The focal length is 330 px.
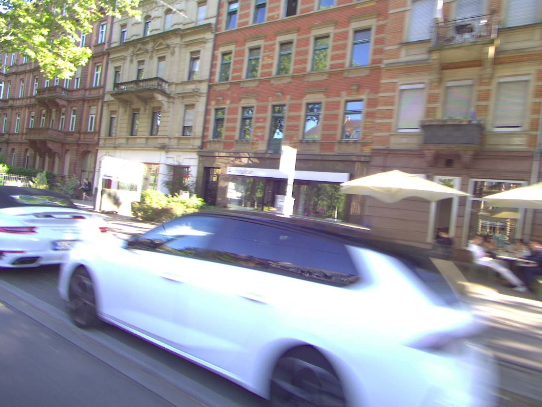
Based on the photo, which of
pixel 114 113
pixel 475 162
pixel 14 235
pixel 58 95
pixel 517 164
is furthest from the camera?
pixel 58 95

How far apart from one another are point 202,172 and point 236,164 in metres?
2.89

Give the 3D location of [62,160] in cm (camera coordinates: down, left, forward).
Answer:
(-377, 1904, 3189)

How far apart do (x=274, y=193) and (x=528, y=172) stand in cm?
1166

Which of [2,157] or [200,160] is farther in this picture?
[2,157]

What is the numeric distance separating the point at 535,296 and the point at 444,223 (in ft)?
38.4

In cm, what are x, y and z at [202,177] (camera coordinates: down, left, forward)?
(-162, 443, 2201)

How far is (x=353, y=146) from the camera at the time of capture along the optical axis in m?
16.4

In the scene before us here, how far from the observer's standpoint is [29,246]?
5006 mm

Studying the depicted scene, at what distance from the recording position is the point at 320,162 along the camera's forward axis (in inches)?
679

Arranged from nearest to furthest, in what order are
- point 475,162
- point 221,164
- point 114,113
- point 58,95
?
point 475,162, point 221,164, point 114,113, point 58,95

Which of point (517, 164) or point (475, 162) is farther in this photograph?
point (475, 162)

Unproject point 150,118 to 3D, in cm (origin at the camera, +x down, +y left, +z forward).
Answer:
(-596, 881, 2530)

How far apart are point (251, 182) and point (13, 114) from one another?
32538 millimetres

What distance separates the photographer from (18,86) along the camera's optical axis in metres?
39.1

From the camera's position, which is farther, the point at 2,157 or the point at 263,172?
the point at 2,157

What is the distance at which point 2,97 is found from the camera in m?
40.6

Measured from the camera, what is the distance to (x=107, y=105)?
28.6 m

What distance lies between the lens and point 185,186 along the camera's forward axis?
21597mm

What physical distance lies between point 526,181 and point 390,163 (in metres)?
5.23

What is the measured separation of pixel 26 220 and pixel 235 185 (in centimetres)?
1568

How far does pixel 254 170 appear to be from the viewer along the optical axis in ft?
62.4

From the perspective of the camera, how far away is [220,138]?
21.9 metres
